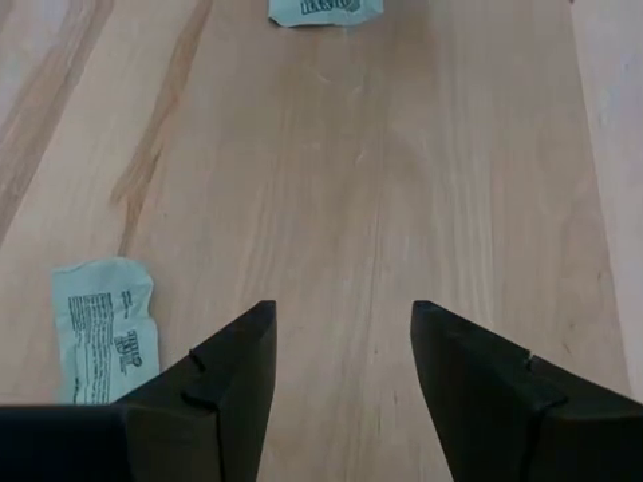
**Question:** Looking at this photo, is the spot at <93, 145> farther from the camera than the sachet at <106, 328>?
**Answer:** yes

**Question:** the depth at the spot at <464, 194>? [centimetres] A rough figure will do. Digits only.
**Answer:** 18

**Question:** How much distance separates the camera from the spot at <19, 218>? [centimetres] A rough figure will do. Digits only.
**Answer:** 16

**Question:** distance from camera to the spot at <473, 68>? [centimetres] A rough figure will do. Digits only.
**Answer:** 21

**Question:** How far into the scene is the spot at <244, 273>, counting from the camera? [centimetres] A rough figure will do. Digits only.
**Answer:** 16

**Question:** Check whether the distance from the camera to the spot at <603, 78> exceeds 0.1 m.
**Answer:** yes

